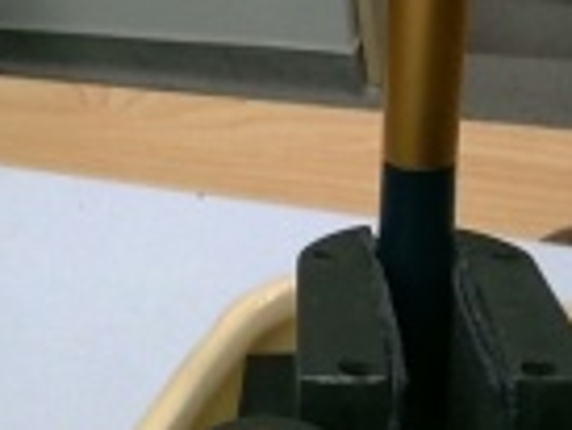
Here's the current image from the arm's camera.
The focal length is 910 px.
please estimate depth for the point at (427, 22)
3.5 inches.
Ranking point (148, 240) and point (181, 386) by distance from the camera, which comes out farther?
Probably point (148, 240).
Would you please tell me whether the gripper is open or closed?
The gripper appears to be closed around a slim cylinder.
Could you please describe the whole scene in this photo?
A slim cylinder, gold at the top and dark blue below, stands upright between two dark gripper jaws. Behind the jaws is the rounded rim of something cream-coloured, resting on a pale surface. A strip of light wood grain and some grey surfaces can be seen in the background.
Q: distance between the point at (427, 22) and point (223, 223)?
I get 9.9 inches.
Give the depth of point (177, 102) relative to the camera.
The depth is 17.7 inches.
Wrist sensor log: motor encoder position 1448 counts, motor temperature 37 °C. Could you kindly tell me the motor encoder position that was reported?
The reported motor encoder position is 1448 counts.
